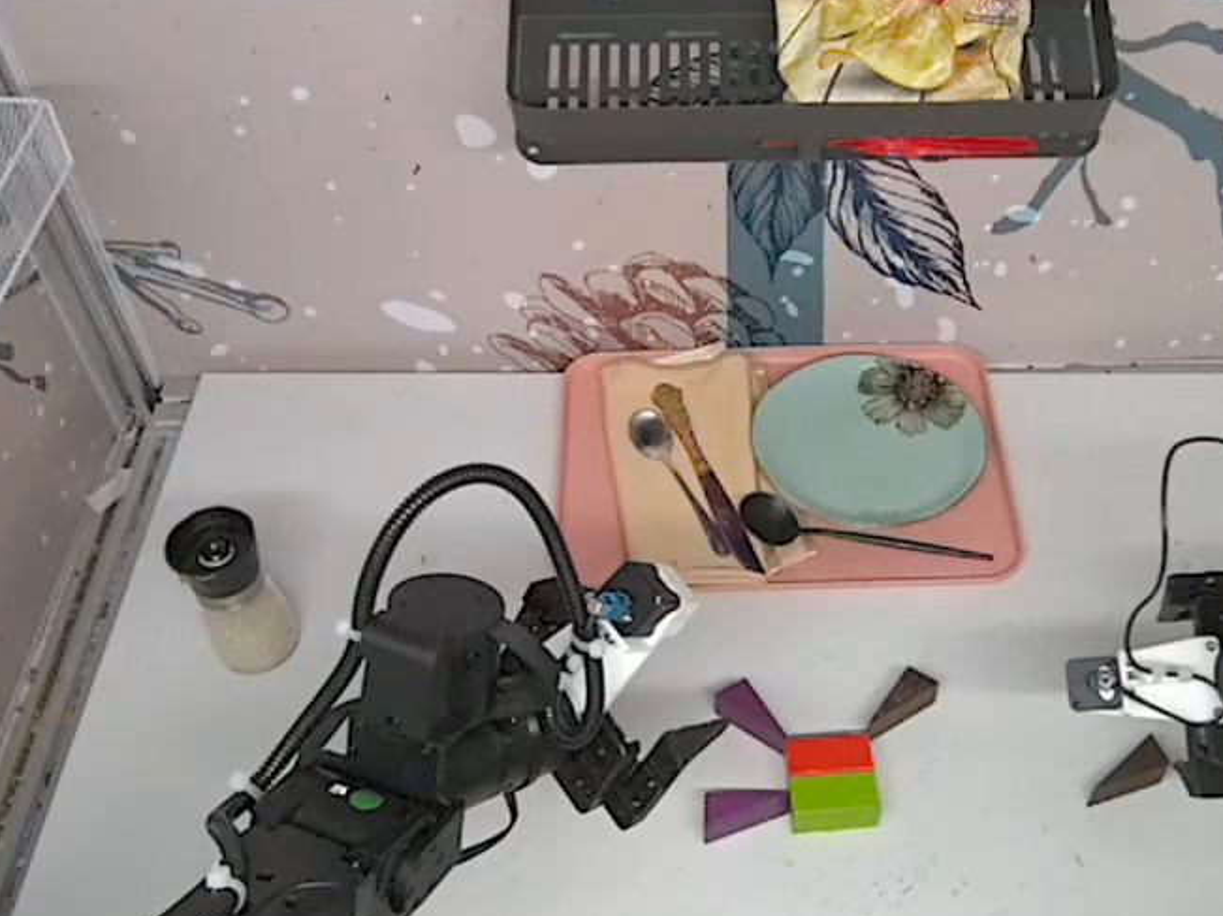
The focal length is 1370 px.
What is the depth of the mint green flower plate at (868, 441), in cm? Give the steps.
Physical span ~ 20.3 cm
Opposite edges: (749, 441), (988, 441)
Span in the image = 988 - 749 = 239 px
Depth = focal length * physical span / span in the image = 1370 * 20.3 / 239 = 116.4 cm
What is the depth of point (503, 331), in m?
1.235
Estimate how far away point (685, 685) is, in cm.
100.8
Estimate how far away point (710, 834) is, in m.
0.939
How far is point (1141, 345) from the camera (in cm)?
125.7
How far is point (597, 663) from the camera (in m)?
0.695
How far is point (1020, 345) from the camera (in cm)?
125.5
